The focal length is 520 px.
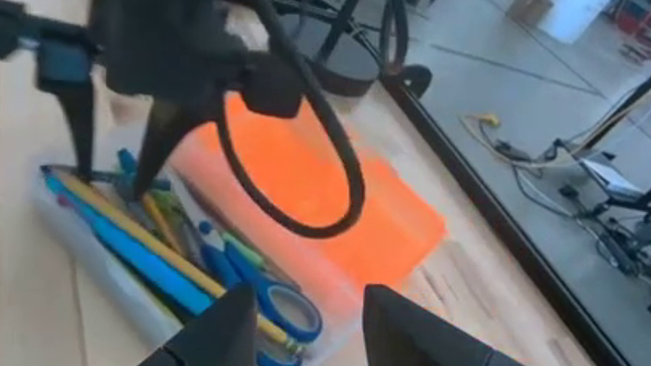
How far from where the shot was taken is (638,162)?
3.547m

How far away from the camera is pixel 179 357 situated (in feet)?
0.225

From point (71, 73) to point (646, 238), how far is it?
123.40 inches

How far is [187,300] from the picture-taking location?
0.295 metres

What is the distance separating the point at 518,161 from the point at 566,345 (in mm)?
2845

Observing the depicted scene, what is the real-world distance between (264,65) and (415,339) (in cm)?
23.8

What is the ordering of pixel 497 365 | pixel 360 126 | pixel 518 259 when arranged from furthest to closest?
1. pixel 360 126
2. pixel 518 259
3. pixel 497 365

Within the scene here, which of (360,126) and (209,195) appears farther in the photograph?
(360,126)

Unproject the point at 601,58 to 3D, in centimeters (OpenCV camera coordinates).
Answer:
(239.9, -108.1, 497.6)

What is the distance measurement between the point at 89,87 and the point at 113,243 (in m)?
0.094

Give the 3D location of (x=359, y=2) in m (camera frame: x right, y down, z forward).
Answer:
(0.042, -0.239, 0.721)

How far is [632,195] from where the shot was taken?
3148mm

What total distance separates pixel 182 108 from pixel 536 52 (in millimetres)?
5332

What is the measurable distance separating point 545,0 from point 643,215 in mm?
2793

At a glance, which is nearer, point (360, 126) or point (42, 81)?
point (42, 81)

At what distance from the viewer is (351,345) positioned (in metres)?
0.370

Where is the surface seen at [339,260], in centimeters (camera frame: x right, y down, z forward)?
(1.0, 6.2, 41.4)

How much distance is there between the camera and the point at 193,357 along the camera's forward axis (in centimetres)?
6.9

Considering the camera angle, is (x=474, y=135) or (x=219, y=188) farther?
(x=474, y=135)

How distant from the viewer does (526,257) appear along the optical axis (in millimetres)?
576

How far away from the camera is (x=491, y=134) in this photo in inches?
130.05

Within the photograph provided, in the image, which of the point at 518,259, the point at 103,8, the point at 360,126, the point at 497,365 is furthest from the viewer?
the point at 360,126

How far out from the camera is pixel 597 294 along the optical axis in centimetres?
249.8
